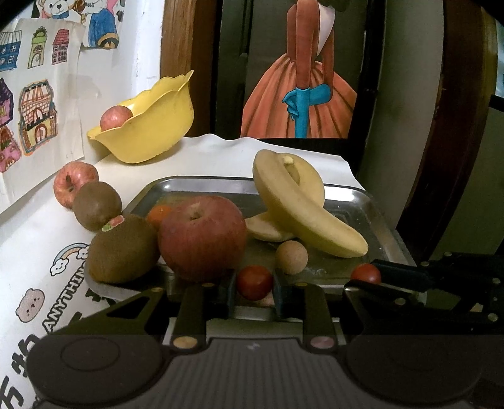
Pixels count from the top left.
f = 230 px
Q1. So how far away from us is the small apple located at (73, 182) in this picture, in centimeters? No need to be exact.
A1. approximately 22cm

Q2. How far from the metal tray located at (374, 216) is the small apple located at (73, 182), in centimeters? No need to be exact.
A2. approximately 37cm

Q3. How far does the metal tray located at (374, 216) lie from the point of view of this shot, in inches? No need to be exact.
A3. approximately 10in

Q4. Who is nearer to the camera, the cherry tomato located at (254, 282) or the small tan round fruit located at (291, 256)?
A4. the cherry tomato

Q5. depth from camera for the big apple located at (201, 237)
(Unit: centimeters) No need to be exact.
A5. approximately 15cm

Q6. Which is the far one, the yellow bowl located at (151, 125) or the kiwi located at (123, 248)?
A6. the yellow bowl

